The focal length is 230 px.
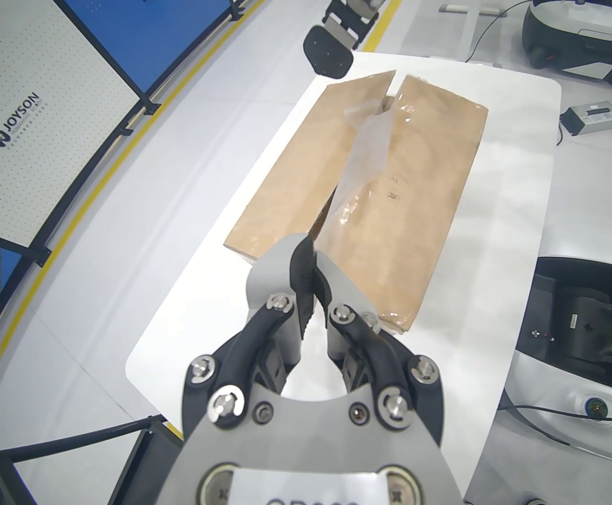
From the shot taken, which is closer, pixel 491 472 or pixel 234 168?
pixel 491 472

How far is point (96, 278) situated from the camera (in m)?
1.334

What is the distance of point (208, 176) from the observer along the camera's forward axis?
145.0cm

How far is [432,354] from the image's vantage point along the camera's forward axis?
33.6 centimetres

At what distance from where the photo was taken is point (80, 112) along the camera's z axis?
1.477 metres

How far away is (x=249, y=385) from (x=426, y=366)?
56 millimetres

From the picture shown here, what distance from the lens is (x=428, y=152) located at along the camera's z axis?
26.5 cm

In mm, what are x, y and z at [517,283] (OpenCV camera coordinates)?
(321, 50, 342)

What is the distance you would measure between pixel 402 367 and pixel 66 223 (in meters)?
2.442

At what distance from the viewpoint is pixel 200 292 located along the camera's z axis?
45.8cm

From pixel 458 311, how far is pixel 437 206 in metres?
0.199

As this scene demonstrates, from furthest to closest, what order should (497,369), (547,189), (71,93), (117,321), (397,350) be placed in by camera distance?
(71,93)
(117,321)
(547,189)
(497,369)
(397,350)

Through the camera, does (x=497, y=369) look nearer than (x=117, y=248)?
Yes

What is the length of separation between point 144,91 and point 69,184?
3.123 feet

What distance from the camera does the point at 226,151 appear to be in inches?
58.99

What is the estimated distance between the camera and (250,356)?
71 mm

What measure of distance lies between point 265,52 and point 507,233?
2320 millimetres

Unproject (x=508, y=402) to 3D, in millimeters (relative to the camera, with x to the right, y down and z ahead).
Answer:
(497, 383, 535)

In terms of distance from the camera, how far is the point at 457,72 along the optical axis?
516mm

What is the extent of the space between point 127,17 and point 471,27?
7.596ft

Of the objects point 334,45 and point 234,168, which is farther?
point 234,168

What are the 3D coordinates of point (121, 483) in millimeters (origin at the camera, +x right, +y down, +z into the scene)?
(-490, 589, 513)

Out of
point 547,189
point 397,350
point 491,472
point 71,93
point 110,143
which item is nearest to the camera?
point 397,350
